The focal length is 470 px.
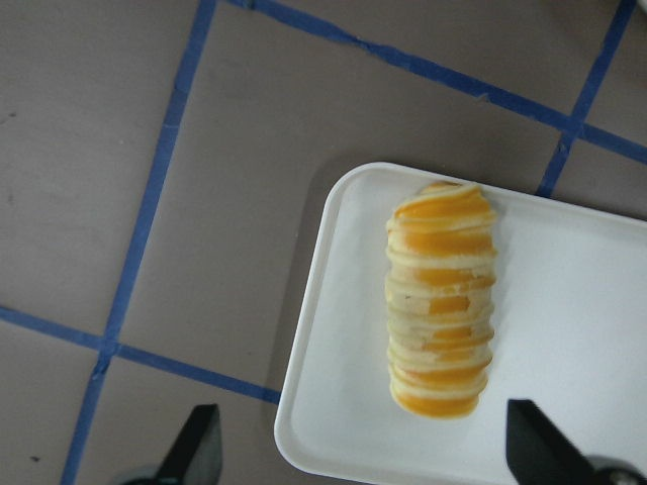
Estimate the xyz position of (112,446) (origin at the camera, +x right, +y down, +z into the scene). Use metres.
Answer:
(-0.151, 0.145, 0.333)

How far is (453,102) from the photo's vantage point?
28.8 cm

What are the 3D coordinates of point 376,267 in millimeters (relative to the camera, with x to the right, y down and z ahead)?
(33, 16, 307)

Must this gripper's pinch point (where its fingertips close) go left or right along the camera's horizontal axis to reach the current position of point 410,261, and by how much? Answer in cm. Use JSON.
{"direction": "right", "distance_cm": 3.7}

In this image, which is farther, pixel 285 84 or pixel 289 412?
pixel 289 412

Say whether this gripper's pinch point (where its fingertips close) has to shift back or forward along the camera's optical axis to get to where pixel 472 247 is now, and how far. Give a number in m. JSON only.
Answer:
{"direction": "forward", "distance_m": 0.108}

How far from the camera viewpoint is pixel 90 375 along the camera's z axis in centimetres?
32.1

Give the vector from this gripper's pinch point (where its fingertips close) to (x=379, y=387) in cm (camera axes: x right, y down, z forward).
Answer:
(2.6, 4.3, 16.6)

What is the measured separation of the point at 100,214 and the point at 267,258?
10.9 cm

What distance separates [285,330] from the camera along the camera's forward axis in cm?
31.8

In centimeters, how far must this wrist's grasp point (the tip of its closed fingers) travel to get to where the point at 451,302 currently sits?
12.9

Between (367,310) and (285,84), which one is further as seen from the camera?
(367,310)

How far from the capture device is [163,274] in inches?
12.10

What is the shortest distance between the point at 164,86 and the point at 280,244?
11.9 centimetres

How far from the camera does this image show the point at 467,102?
288 mm

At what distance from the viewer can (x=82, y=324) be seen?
31.4 cm

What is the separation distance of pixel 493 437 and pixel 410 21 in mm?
286

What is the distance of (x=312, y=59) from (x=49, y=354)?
0.261 metres

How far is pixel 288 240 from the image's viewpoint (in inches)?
11.99

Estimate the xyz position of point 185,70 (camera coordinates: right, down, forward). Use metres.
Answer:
(-0.084, -0.103, 0.281)

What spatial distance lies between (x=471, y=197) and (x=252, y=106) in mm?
141

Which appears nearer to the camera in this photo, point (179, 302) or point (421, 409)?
point (421, 409)

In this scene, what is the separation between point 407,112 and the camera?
0.948 ft

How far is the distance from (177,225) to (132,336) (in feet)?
0.274

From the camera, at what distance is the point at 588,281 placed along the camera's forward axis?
1.026 ft
